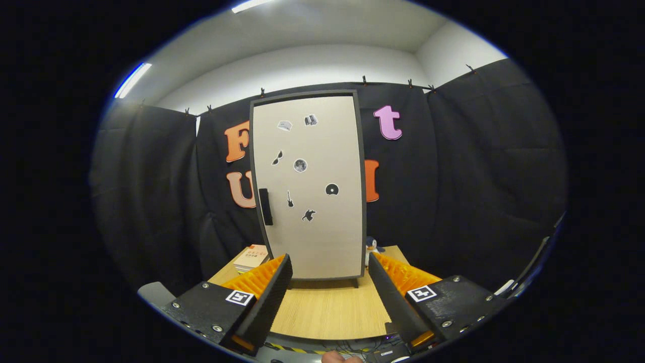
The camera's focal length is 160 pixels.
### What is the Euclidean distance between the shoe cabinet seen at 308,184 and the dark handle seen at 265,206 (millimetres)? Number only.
175

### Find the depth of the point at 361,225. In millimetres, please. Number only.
553

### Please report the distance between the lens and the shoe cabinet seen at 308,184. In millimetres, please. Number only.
537

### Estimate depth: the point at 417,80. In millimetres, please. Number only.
964

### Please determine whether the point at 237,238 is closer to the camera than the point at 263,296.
No.

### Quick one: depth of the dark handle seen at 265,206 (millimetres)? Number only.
537

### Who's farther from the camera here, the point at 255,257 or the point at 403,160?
point at 403,160

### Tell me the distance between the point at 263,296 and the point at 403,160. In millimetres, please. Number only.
1162

